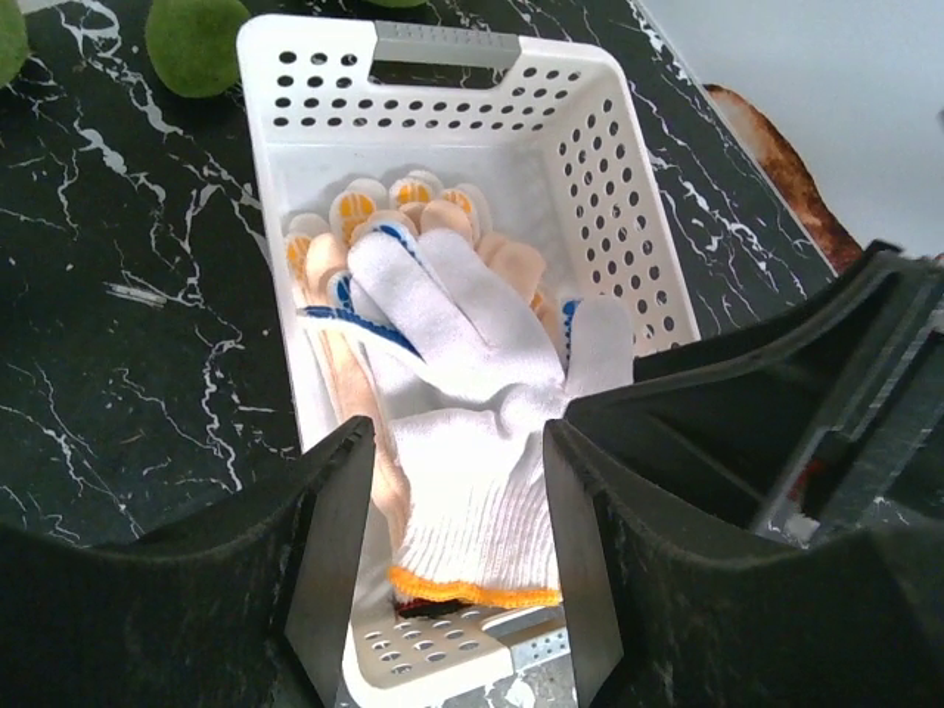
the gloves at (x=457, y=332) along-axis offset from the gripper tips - 11.0 cm
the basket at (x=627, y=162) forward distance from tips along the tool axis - 21.6 cm
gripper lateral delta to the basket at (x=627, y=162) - right by 9.4 cm
